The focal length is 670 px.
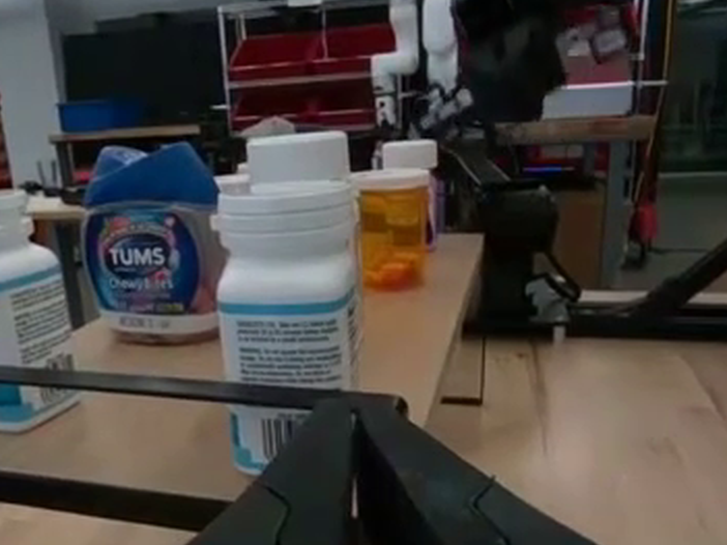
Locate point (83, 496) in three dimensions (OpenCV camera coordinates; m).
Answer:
(-0.089, 0.071, 0.201)

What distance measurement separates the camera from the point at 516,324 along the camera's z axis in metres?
0.748

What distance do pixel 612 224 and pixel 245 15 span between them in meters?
2.834

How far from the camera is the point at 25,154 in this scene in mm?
4848

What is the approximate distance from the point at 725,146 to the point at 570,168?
2611 millimetres

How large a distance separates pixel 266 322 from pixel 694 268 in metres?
0.653

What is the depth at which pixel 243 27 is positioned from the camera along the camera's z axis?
4408 mm

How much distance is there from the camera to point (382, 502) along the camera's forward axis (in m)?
0.087

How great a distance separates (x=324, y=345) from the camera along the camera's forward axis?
182 mm

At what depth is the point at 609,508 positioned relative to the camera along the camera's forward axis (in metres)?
0.428

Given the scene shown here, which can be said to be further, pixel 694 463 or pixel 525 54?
pixel 525 54

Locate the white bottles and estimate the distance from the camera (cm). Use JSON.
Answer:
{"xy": [286, 313], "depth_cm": 17.9}

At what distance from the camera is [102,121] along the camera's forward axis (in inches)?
176.51

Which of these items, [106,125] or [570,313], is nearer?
[570,313]

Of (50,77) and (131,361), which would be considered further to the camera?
(50,77)

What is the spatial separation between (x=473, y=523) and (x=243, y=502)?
0.078 ft

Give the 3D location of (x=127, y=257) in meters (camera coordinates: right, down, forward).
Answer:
(-0.109, -0.007, 0.303)

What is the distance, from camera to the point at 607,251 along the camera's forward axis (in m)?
2.691
